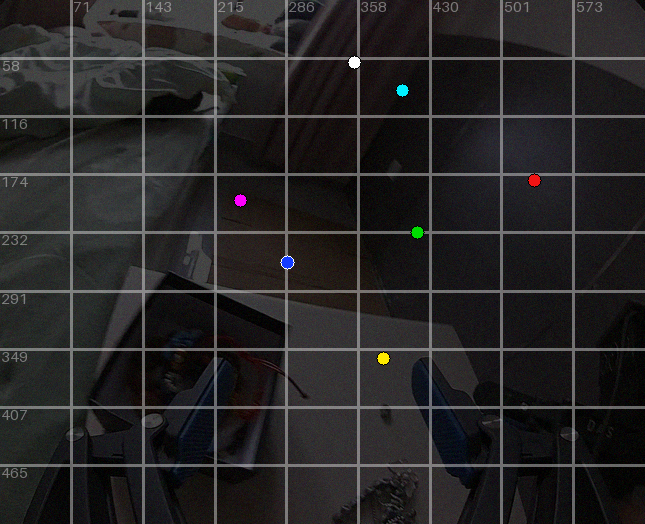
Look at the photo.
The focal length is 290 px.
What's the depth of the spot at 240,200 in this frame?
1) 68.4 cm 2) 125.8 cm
2

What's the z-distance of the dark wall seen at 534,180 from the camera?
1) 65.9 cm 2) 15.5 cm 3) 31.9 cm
1

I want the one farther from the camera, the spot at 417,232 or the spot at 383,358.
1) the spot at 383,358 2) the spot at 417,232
2

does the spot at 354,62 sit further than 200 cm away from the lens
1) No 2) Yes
1

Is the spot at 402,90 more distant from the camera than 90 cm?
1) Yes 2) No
1

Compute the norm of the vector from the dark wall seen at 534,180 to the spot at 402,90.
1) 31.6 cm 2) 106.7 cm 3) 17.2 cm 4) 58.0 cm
2

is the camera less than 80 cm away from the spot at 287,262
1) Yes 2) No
2

